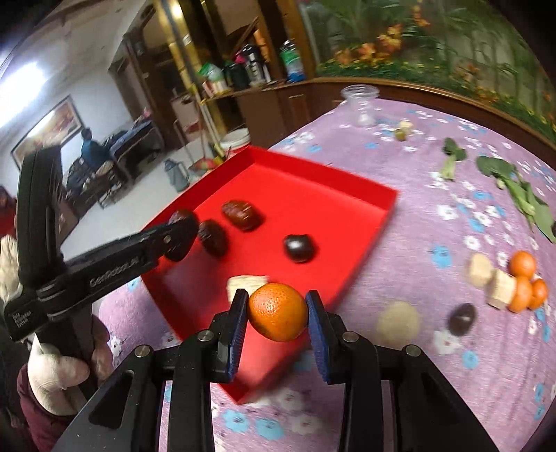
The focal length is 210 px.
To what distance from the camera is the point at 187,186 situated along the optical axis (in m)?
2.031

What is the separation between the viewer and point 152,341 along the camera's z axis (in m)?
0.177

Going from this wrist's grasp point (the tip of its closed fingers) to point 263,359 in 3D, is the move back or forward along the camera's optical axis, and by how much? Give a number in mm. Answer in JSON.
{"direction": "forward", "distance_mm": 20}

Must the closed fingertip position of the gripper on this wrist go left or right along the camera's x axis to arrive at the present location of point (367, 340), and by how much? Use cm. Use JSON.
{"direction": "right", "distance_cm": 3.7}

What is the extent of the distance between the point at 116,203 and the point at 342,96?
3.190 m

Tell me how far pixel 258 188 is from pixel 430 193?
0.233m

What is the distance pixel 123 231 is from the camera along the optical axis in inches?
75.07

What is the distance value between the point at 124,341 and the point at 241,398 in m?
0.166

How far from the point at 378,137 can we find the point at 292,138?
0.171 m

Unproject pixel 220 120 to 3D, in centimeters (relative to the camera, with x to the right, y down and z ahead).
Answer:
(-52.5, -116.2, 180.5)

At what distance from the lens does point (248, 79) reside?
1293 millimetres

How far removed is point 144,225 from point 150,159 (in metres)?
2.172

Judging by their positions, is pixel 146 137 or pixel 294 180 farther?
pixel 146 137

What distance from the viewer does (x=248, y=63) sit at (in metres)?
1.289

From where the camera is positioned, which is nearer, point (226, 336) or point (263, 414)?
point (226, 336)

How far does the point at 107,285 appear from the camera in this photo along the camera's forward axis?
0.085 metres

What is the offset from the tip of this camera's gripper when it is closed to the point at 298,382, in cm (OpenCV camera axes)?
(1.7, 7.0, 0.3)

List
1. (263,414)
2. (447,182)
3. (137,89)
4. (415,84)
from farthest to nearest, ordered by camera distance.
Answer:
(137,89) > (415,84) > (447,182) > (263,414)

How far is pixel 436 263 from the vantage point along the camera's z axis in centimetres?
16.1

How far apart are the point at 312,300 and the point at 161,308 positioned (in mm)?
138

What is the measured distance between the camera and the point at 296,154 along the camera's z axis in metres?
0.348

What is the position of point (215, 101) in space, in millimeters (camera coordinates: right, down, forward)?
(-560, -1311, 1649)

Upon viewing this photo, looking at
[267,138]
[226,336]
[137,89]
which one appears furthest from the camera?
[137,89]

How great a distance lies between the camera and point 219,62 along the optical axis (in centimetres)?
143.7

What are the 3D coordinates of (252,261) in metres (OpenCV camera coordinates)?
(-0.022, 0.022, 0.212)

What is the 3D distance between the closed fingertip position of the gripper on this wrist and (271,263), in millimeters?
79
